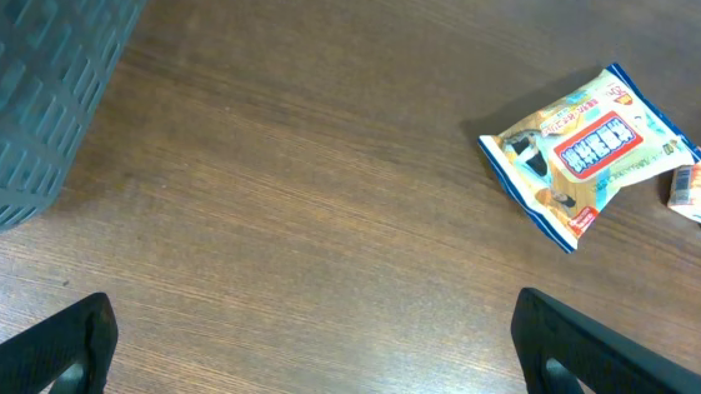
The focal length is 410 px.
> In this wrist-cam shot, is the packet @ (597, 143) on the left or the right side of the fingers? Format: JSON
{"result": "right"}
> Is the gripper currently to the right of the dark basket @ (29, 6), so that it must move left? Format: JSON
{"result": true}
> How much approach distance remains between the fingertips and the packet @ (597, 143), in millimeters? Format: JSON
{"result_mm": 304}
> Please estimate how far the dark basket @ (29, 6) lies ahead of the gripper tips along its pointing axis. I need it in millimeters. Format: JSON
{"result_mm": 129}
